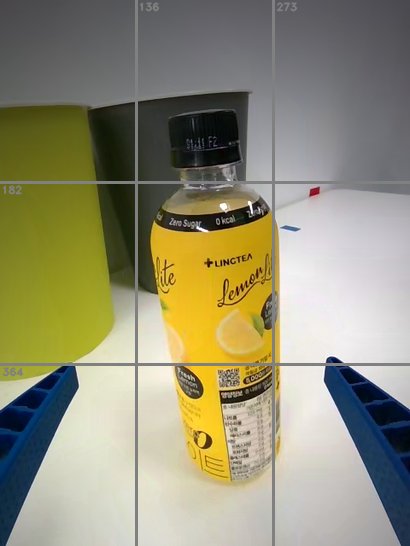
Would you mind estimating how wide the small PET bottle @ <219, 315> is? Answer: about 5.9 cm
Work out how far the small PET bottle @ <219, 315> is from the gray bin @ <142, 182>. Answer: about 25.7 cm
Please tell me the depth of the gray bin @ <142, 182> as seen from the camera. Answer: about 36.6 cm
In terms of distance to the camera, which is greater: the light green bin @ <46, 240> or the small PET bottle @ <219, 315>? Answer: the light green bin
